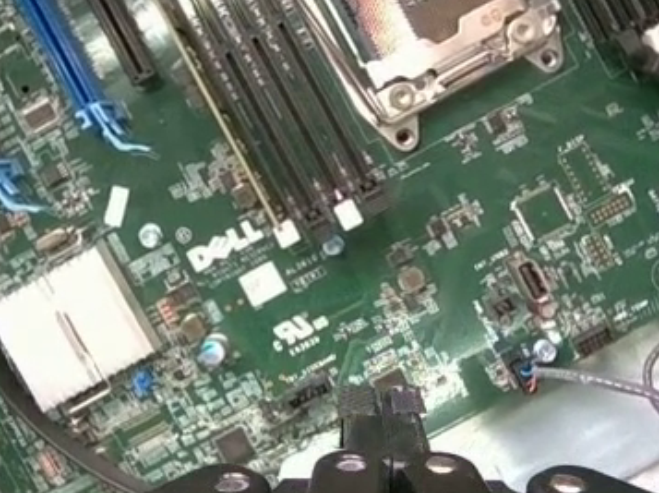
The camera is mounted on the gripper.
- the point at (440, 331) distance from lens: 0.253 meters.
- distance from camera to the point at (231, 32): 0.242 meters.
- distance from the point at (479, 294) to the point at (83, 26): 0.164 meters.
